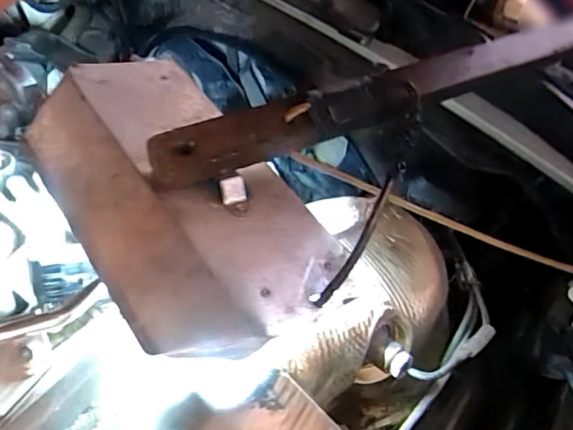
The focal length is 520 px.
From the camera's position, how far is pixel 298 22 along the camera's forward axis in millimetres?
589

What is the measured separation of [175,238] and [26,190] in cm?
15.3

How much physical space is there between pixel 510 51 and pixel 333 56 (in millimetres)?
210

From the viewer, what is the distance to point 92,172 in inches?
11.91

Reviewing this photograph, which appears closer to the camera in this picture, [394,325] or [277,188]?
[277,188]

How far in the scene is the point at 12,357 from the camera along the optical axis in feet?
0.85

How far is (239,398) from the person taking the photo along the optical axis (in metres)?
0.26

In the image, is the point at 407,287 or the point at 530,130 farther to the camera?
the point at 530,130

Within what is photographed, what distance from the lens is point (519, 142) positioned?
1.616ft

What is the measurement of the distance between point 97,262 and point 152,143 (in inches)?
2.91

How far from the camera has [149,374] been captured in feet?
0.87

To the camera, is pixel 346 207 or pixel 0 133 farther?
pixel 346 207

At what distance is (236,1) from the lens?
616 mm

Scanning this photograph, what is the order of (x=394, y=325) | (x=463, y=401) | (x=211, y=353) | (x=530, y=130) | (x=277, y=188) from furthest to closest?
1. (x=463, y=401)
2. (x=530, y=130)
3. (x=394, y=325)
4. (x=277, y=188)
5. (x=211, y=353)

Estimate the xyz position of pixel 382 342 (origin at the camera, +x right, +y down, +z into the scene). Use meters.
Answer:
(0.066, 0.089, 0.365)

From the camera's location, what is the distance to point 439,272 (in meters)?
0.43

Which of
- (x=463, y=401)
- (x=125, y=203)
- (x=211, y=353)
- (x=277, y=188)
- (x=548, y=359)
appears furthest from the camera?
(x=463, y=401)

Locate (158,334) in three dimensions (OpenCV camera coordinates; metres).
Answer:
(-0.066, 0.061, 0.262)

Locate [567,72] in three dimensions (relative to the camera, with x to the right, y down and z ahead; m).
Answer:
(0.274, -0.139, 0.528)

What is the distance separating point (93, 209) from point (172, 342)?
0.304ft

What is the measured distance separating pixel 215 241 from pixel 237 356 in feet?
0.21

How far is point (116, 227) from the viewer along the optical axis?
0.29m

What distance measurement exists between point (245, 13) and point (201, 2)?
8.1 centimetres
